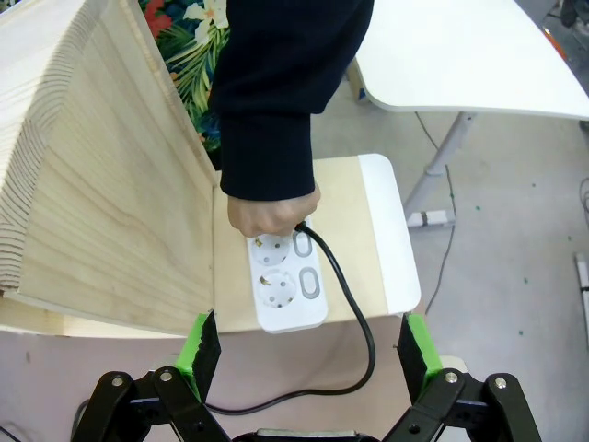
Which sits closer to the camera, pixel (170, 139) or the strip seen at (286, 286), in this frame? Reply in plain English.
That's pixel (170, 139).
